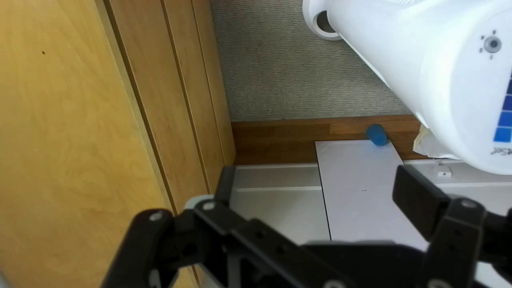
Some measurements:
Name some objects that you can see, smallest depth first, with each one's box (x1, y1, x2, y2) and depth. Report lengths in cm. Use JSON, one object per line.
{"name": "wooden cabinet", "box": [0, 0, 234, 288], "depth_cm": 48.6}
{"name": "white rectangular board", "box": [316, 140, 427, 250], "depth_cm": 113.3}
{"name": "blue rounded object", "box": [366, 124, 388, 146], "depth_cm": 127.9}

